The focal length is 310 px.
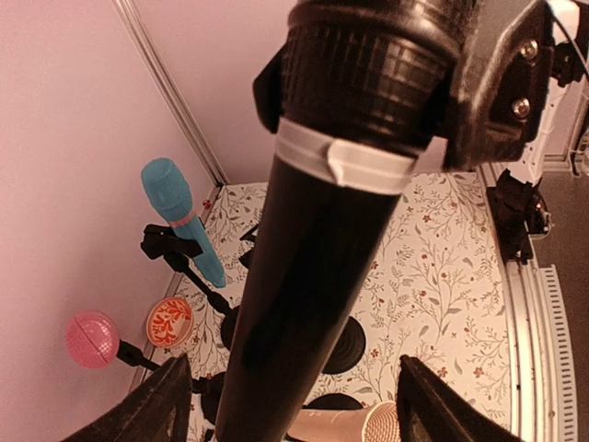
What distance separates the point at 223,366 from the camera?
1.809 ft

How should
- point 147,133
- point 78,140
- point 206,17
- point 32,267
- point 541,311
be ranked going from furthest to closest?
point 147,133 → point 206,17 → point 78,140 → point 541,311 → point 32,267

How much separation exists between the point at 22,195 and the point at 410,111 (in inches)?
22.43

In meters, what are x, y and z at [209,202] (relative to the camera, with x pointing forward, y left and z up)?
(0.908, 0.244, 0.044)

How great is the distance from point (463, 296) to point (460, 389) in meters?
0.172

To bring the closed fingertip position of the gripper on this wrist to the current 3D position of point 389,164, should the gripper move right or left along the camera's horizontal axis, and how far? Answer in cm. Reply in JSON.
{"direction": "right", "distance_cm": 2.1}

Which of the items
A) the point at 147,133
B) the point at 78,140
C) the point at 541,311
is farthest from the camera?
the point at 147,133

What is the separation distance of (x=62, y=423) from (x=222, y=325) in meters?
0.393

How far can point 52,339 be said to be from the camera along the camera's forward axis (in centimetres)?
41.5

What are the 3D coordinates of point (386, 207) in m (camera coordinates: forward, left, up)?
(0.072, -0.022, 0.002)

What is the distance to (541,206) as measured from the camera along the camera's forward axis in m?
0.533

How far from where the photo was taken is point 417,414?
0.065 m

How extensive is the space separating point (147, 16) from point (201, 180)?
483mm

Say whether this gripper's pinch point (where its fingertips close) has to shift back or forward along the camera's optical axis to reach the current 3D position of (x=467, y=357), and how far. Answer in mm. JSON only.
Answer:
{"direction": "forward", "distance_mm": 340}

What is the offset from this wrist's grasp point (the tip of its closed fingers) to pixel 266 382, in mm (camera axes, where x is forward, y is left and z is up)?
(0, 9, -3)

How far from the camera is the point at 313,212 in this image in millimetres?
71

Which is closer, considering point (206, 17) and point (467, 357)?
point (467, 357)

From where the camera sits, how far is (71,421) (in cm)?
40.7

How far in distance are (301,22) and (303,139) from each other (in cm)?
2.8

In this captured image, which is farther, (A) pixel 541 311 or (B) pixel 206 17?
(B) pixel 206 17

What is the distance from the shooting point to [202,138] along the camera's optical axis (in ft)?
2.779

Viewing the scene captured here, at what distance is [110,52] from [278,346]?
0.724m

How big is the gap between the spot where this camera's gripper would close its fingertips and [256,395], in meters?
0.018

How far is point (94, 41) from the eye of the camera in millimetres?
497

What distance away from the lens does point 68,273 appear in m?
0.468

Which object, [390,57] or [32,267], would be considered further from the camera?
[32,267]

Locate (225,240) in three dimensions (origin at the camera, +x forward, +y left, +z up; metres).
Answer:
(0.766, 0.165, -0.059)
